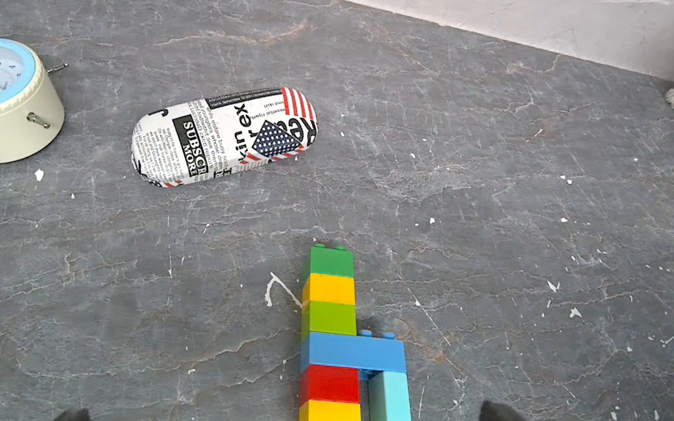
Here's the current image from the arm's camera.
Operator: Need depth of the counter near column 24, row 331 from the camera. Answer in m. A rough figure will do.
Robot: 0.23 metres
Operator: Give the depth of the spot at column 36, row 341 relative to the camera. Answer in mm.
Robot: 234 millimetres
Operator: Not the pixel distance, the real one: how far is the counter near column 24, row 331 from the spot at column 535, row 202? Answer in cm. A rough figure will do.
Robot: 44 centimetres
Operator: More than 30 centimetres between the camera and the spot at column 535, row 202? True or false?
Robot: True
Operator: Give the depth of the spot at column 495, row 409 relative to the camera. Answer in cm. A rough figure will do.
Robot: 10 centimetres
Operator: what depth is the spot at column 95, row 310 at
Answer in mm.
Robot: 254 millimetres
